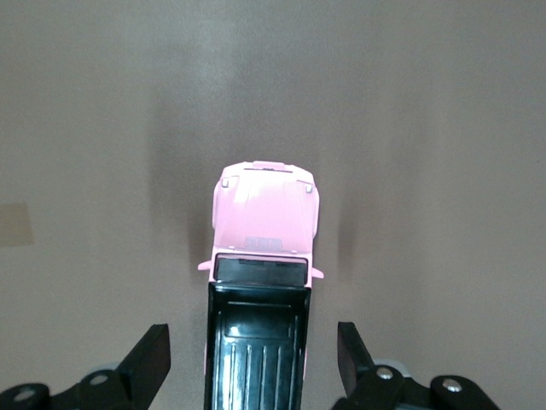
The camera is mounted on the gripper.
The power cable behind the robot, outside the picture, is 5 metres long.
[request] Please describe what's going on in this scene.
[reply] A pink toy car with a black roof sits on a plain grey surface, seen from above. Two black gripper fingers reach in from the bottom corners, one on each side of it. A small tan patch is visible at the left edge.
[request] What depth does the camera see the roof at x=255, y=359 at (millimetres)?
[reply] 143 mm
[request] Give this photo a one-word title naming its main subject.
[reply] Car
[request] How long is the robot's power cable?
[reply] 5 metres
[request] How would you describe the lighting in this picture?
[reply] The lighting is soft and rather dim, with a faint glare near the top and blurry shadows on the surface.
